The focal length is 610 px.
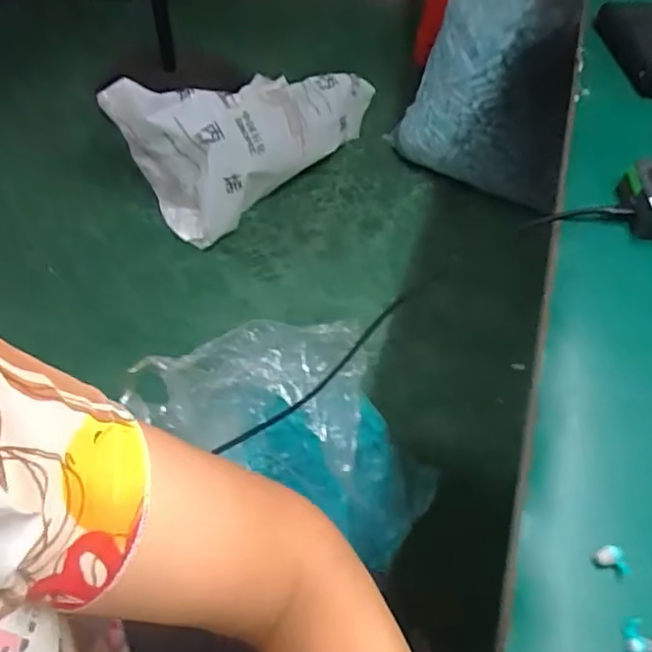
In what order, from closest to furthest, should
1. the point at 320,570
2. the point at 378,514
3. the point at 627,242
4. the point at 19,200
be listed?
the point at 320,570, the point at 627,242, the point at 378,514, the point at 19,200

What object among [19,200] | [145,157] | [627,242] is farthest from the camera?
[19,200]

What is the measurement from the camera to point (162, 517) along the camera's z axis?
252 mm

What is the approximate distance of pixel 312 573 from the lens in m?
0.296

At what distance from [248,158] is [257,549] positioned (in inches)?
46.77

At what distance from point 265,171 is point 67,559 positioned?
1248mm

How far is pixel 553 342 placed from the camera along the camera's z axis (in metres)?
0.470

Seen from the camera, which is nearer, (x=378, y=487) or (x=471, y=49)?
(x=378, y=487)

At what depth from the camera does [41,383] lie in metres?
0.219

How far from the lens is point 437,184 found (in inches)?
63.73

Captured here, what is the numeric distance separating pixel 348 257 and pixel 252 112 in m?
0.381

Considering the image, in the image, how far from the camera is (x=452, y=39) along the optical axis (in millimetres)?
1284

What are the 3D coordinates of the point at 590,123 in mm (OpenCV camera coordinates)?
(280, -214, 650)

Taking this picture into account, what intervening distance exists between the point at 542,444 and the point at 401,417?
2.791 feet

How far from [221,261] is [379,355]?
45.6 centimetres

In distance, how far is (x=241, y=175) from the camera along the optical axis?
1377 millimetres

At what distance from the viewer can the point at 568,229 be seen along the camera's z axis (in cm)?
54.2

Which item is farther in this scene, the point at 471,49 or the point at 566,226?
the point at 471,49

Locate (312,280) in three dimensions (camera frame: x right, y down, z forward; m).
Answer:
(-0.030, -0.105, 1.411)

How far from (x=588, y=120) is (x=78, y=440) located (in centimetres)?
61.9

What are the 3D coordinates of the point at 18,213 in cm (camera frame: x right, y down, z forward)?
(-82.0, -29.9, 163.7)

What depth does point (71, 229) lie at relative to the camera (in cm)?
164.1

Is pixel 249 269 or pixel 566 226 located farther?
pixel 249 269
